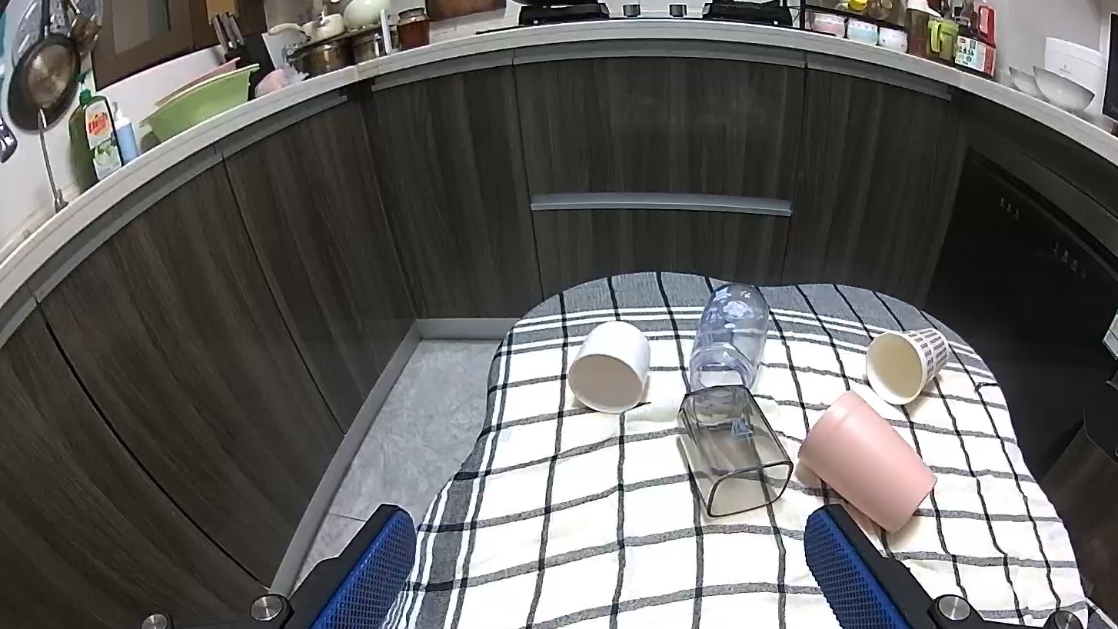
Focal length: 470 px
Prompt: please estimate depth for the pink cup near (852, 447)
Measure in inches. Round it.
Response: ~13 inches

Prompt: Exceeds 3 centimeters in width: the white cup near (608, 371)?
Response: yes

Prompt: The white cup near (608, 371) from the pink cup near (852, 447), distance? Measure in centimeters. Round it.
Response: ~21 centimeters

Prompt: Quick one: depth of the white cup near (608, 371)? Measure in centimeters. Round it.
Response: ~41 centimeters

